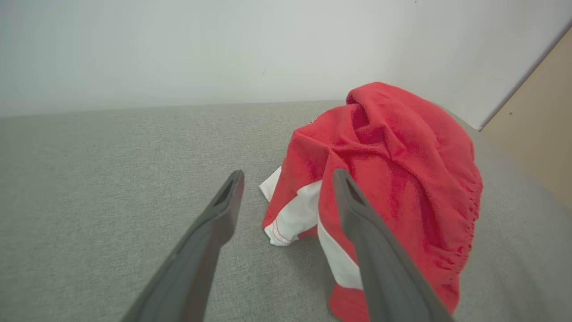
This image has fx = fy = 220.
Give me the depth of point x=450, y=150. Looks like 6.6 inches.
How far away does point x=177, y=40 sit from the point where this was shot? 17.0 inches, roughly.
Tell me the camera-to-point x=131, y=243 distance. Looks like 7.6 inches.
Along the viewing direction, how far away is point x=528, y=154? 38.2 inches or so.
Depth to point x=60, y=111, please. It's roughly 17.0 inches from the lens.
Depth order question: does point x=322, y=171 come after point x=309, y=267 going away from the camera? no
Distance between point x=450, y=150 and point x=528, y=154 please Just about 51.1 inches.
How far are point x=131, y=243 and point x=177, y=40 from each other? Roughly 16.4 inches.
